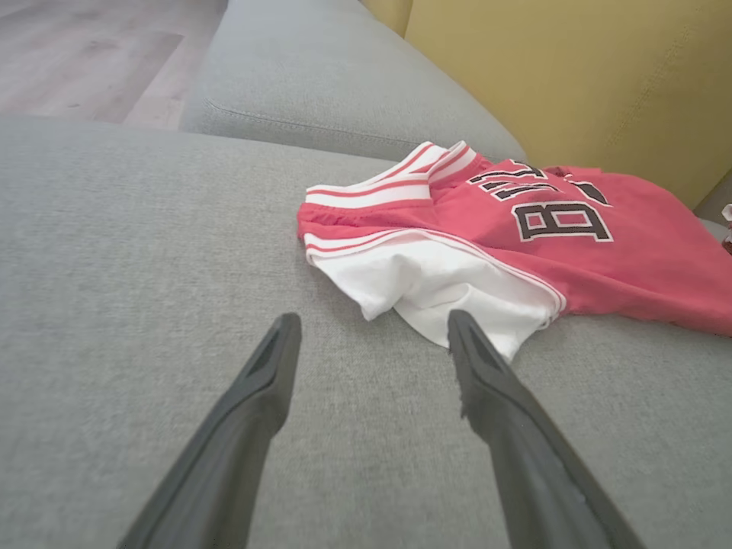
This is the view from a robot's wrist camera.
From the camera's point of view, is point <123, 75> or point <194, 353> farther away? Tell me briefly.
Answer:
Ranking point <194, 353> and point <123, 75> by depth, the farther comes out as point <123, 75>.
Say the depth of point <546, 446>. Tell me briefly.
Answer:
Point <546, 446> has a depth from the camera of 0.063 m.
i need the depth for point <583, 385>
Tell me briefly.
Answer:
The camera is separated from point <583, 385> by 0.190 m.
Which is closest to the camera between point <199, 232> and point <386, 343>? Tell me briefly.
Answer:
Out of point <199, 232> and point <386, 343>, closest to the camera is point <386, 343>.
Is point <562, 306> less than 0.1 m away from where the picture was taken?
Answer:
No.
